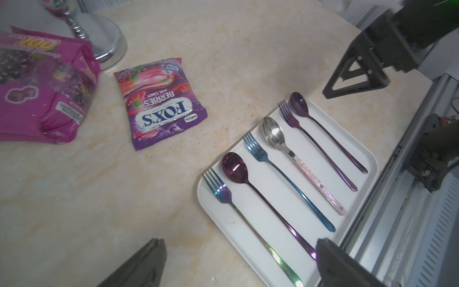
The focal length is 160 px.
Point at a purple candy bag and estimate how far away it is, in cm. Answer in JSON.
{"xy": [165, 109], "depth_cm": 27.0}
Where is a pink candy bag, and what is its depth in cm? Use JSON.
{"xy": [50, 68], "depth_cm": 22.5}
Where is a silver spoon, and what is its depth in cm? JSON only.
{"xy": [273, 133], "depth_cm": 29.4}
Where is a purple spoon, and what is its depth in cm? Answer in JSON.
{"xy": [235, 168], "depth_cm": 25.4}
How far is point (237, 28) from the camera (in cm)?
42.8
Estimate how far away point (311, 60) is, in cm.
41.8
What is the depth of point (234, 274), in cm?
21.7
